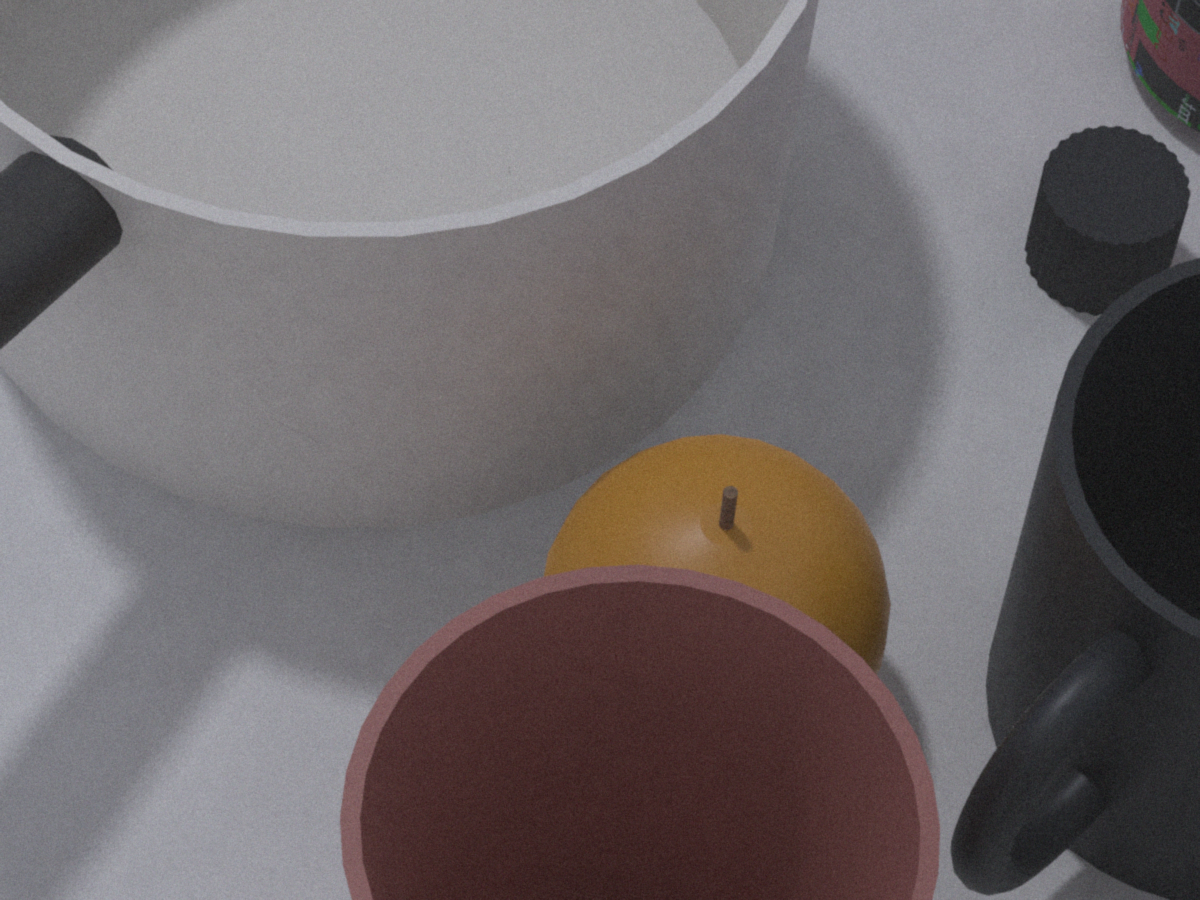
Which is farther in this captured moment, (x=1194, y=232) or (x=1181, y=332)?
(x=1194, y=232)

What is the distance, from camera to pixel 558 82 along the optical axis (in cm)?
74.3

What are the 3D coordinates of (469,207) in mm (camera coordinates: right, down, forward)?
(-26, -47, 725)

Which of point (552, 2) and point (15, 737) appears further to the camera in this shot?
point (552, 2)

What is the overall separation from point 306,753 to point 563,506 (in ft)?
0.230

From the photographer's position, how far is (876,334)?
28.26 inches

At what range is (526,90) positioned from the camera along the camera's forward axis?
0.742 metres

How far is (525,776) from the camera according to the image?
608mm

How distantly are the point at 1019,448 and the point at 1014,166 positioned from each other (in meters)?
0.067

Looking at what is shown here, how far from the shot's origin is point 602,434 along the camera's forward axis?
68.8 cm

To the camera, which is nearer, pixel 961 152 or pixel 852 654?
pixel 852 654

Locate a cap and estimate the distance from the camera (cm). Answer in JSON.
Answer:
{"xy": [1105, 216], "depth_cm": 70.6}

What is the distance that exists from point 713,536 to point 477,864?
0.068 meters

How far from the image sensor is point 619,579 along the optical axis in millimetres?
577

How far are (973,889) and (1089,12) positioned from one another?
0.733 ft

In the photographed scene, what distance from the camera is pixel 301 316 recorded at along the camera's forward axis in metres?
0.628

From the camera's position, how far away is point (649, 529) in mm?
627

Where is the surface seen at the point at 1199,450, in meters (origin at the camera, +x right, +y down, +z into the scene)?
(0.109, 0.000, 0.675)
